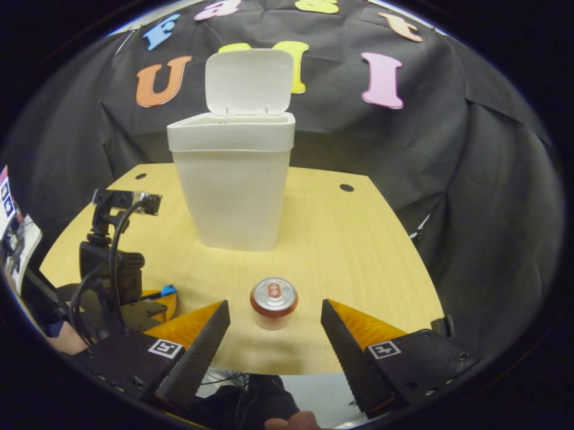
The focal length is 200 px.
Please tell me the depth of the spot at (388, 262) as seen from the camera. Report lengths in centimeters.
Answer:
I'd estimate 38.6 cm.
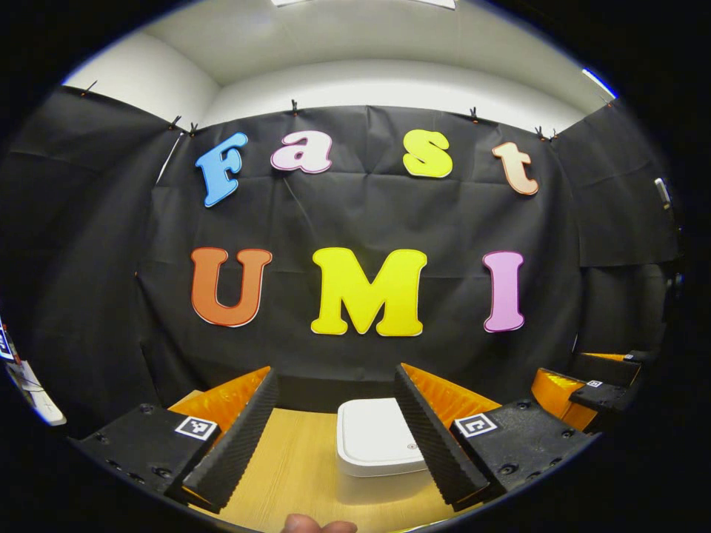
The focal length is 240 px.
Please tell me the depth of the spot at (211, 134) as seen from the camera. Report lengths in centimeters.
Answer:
I'd estimate 70.4 cm.
